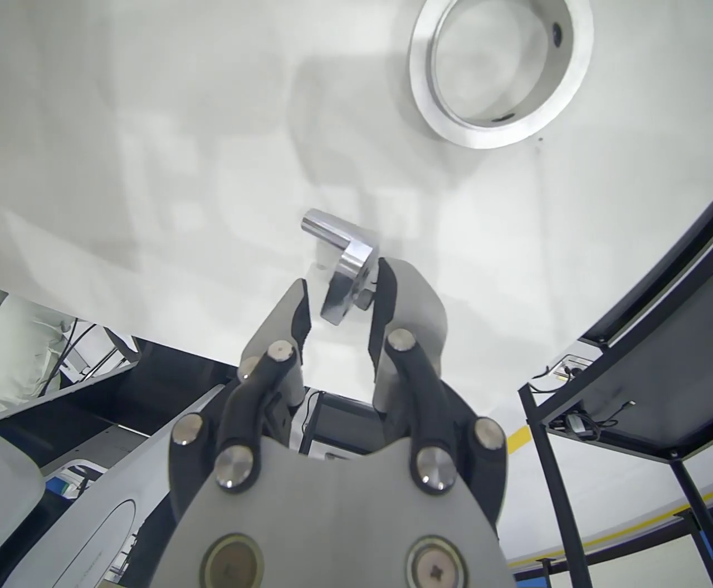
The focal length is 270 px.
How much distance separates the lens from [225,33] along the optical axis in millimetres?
84

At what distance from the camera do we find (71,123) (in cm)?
11.2

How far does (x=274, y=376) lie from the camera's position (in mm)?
77

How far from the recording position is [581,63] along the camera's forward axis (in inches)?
2.48

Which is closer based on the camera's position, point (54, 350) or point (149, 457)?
point (149, 457)

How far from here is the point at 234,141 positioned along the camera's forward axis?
10.6 cm

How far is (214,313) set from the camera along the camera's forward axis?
0.175m

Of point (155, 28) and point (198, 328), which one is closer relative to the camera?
point (155, 28)

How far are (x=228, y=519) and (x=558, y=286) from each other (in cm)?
14.7

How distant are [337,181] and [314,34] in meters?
0.048

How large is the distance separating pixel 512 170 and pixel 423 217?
3.6 cm

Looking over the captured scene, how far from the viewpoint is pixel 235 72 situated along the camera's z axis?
9.1cm

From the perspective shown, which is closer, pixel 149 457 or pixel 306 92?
pixel 306 92

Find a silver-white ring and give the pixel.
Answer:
(498, 72)

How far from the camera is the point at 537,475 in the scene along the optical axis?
4.441ft

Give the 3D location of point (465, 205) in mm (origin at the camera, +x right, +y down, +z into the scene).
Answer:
(48, -31, 104)

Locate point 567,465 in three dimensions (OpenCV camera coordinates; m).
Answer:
(1.194, 0.967, 1.280)

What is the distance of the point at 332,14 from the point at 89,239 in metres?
0.180
